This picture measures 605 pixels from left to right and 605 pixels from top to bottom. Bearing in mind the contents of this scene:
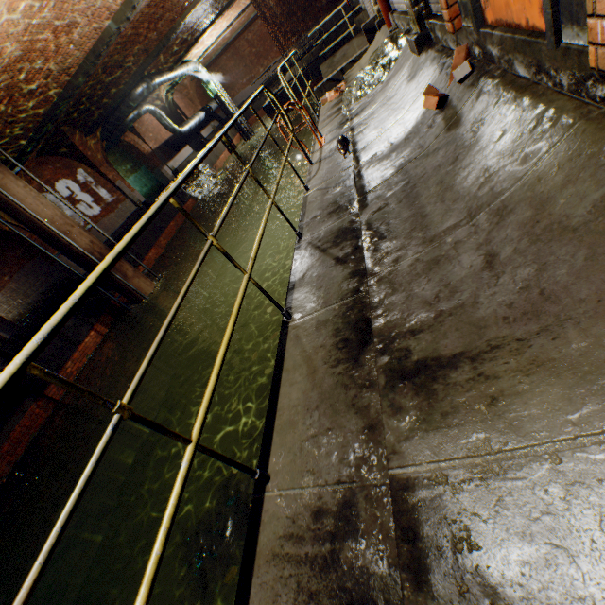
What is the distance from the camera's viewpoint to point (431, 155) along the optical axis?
8.38 ft

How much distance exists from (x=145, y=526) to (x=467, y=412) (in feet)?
36.3

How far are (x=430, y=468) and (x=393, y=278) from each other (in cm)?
114

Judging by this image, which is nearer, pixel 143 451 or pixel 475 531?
pixel 475 531

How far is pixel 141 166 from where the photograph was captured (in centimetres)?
2055

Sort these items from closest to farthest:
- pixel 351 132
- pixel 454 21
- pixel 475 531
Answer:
pixel 475 531 < pixel 454 21 < pixel 351 132

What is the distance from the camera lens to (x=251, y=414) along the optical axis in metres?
9.98

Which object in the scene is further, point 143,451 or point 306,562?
point 143,451

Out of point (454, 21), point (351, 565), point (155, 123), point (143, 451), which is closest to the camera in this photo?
point (351, 565)

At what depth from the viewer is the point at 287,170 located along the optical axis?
26219 millimetres

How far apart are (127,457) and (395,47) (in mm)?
13076

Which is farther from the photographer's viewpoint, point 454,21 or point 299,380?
point 454,21

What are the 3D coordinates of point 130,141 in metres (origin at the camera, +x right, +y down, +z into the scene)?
(-10.53, -9.89, 18.56)

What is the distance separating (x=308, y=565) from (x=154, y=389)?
1204 centimetres

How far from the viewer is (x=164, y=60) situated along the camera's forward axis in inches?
613

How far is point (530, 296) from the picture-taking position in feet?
4.22

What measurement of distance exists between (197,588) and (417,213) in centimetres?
947

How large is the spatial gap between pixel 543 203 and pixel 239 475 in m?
9.58

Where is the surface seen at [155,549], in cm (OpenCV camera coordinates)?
(-55, 92, 113)

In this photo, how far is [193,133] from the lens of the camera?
2473cm

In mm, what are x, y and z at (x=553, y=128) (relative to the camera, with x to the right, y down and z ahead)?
(1270, -883, 1531)

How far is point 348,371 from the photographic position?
1.87 metres

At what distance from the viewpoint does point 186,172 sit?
212cm
